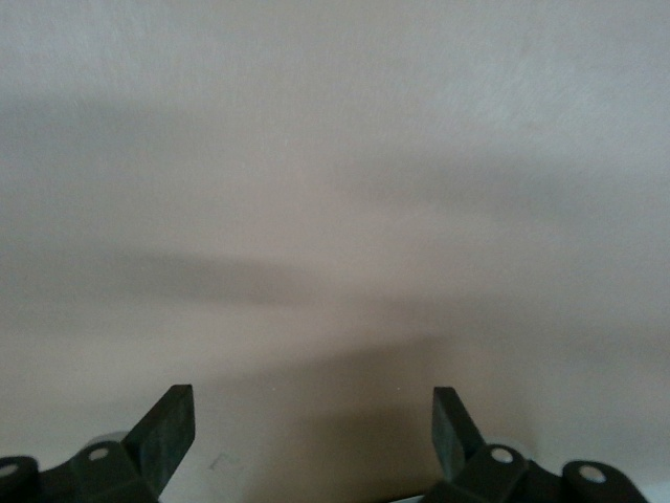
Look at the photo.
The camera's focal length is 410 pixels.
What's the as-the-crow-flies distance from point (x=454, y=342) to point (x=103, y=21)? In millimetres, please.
294
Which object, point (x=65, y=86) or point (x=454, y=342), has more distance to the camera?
point (x=454, y=342)
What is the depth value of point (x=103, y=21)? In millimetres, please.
212
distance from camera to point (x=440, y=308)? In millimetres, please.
287
